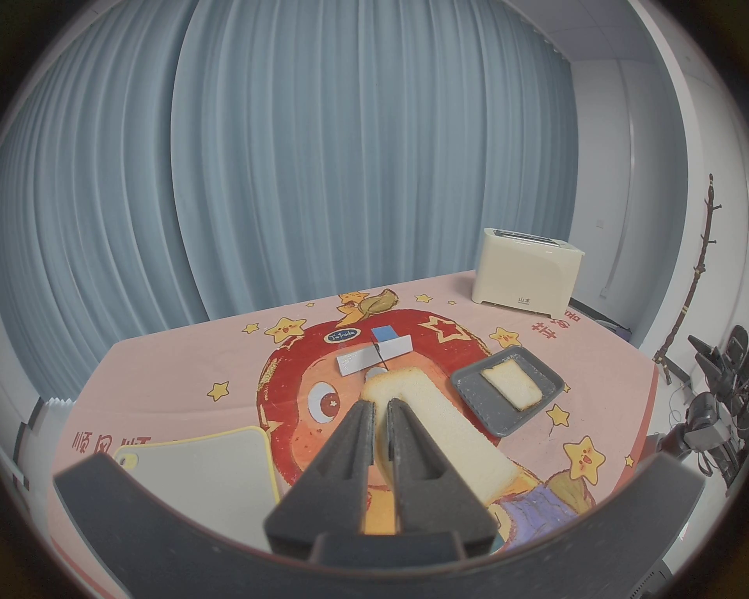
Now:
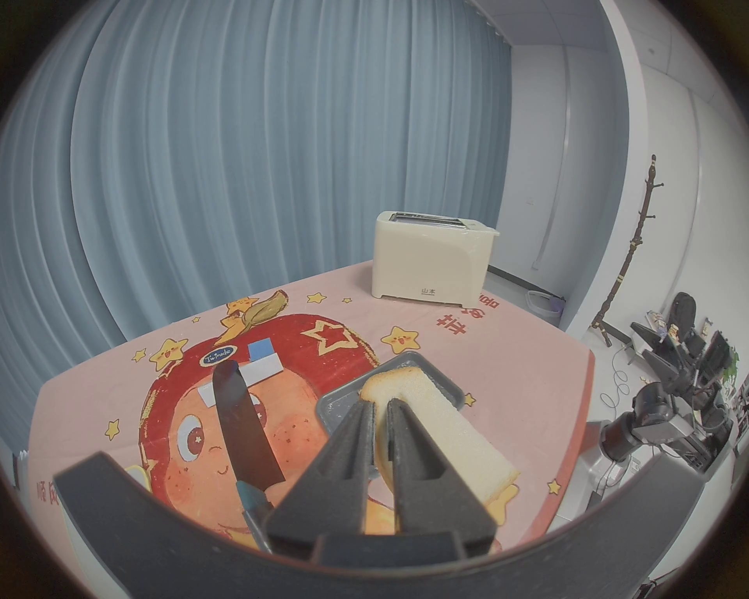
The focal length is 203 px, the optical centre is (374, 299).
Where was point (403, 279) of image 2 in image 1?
[504, 287]
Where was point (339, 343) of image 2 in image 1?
[455, 335]
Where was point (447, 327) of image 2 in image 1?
[541, 332]
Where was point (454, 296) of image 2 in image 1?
[546, 306]
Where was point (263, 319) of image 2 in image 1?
[379, 310]
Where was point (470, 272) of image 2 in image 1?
[561, 286]
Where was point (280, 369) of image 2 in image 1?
[409, 349]
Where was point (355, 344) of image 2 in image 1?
[468, 337]
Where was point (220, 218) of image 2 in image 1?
[318, 223]
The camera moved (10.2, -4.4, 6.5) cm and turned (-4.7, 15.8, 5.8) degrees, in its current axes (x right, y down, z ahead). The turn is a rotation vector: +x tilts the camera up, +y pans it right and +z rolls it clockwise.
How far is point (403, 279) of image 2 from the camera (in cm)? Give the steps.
Same point in image 1: (504, 287)
Lens distortion: too large to triangulate
Depth ≈ 38.8 cm
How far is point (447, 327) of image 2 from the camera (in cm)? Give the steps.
Same point in image 1: (541, 332)
Lens distortion: too large to triangulate
Depth ≈ 35.0 cm
